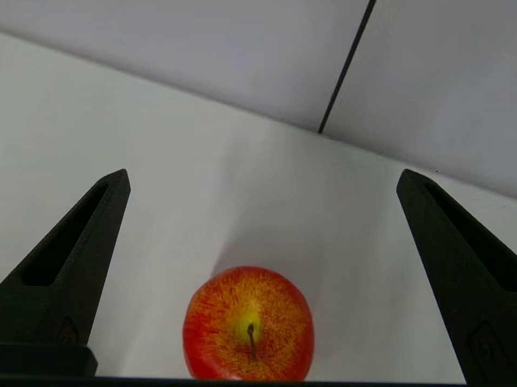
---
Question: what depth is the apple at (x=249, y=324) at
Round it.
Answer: 0.16 m

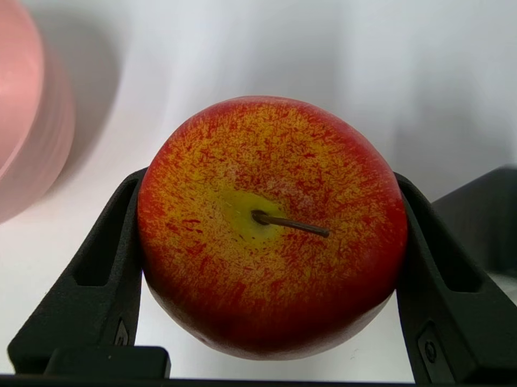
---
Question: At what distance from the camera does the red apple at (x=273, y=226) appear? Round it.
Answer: 0.09 m

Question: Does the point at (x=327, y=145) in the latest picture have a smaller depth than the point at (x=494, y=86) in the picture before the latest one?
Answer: Yes

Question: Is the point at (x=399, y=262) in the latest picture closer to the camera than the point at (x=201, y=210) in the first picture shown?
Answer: Yes

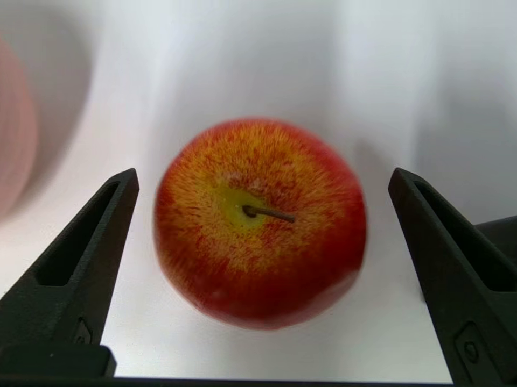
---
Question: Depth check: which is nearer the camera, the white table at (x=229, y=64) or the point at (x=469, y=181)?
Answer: The point at (x=469, y=181)

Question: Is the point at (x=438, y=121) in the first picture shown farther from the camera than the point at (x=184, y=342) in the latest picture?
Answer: Yes

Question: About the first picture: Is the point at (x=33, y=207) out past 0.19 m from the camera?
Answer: Yes

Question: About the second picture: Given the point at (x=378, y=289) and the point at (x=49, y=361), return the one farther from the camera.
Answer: The point at (x=378, y=289)

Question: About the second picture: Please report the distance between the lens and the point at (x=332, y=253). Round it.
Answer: 0.09 m

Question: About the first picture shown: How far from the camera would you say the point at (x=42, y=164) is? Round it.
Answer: 0.31 m

